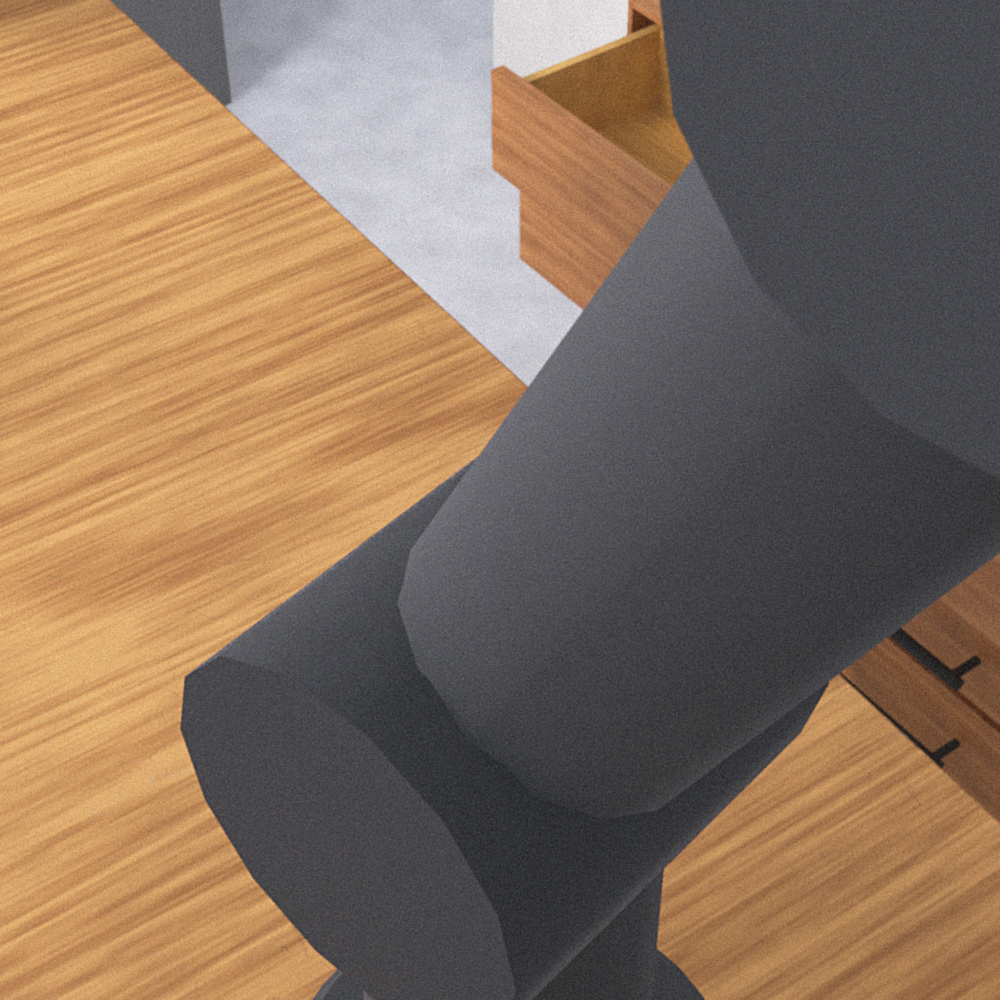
From the viewpoint of this photo, pixel x=596, y=586 is 12.0 inches away.
In camera coordinates, pixel x=725, y=498 has a depth of 10.7 inches.
Measured from the camera, pixel x=345, y=994 is 21.5 inches away.
Pixel x=596, y=586 lies at a distance from pixel x=725, y=498 of about 1.5 inches.
Checking pixel x=842, y=597 against pixel x=448, y=519, the one with less depth is pixel x=842, y=597.
